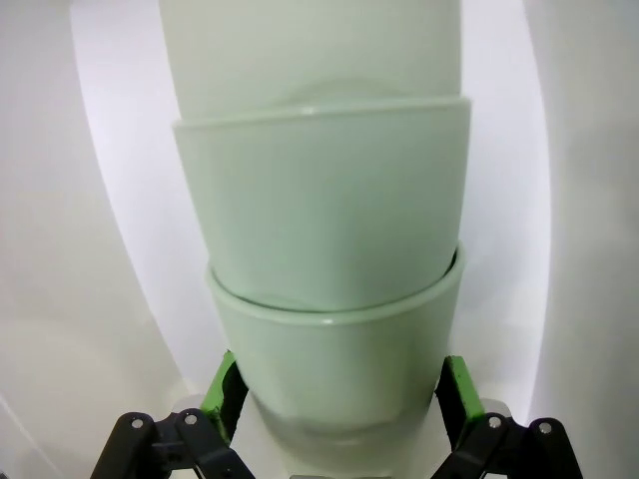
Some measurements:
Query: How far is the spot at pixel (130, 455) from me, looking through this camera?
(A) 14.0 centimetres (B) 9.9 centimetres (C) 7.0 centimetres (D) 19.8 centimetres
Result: (C)
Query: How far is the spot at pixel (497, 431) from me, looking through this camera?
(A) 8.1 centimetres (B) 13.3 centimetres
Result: (A)
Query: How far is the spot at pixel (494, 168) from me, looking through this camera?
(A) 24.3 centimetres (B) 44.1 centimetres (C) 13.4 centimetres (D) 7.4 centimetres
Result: (C)
